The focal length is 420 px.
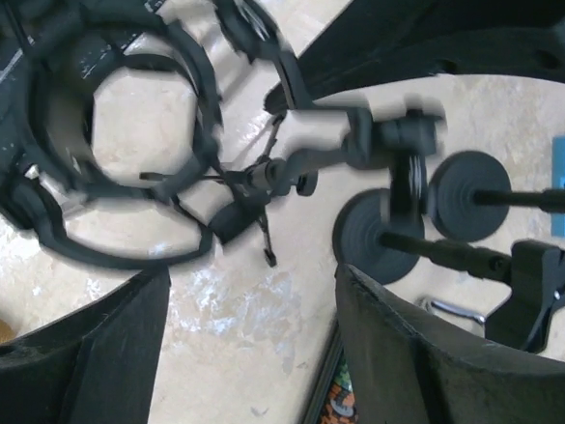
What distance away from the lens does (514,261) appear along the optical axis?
0.285 m

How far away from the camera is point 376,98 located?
0.474 meters

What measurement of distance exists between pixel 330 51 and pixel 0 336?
14.23 inches

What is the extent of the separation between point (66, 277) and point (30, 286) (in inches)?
1.28

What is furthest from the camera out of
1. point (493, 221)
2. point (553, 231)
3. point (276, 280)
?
point (553, 231)

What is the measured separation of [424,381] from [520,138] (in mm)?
548

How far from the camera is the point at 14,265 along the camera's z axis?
371 mm

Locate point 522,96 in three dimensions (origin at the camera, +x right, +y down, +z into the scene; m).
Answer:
(0.294, -0.142, 0.534)

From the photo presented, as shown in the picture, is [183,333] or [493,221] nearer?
[183,333]

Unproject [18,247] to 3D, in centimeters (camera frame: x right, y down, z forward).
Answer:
(-24.6, 3.3, 37.2)

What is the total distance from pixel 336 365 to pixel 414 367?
0.396 meters

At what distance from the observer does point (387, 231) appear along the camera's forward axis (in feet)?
1.527

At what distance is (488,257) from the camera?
12.48 inches

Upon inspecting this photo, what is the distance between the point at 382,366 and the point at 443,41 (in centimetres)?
9.4

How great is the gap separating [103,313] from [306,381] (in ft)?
1.369

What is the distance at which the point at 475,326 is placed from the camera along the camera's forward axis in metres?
0.527

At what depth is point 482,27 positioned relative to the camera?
11.6 centimetres

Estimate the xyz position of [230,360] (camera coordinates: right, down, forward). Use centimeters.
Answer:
(-5.6, 15.9, 44.1)

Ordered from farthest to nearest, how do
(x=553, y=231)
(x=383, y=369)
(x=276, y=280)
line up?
(x=553, y=231)
(x=276, y=280)
(x=383, y=369)

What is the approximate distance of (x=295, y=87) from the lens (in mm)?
162

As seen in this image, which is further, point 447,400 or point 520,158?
point 520,158

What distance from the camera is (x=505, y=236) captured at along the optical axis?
0.541m

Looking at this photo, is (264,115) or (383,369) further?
(264,115)
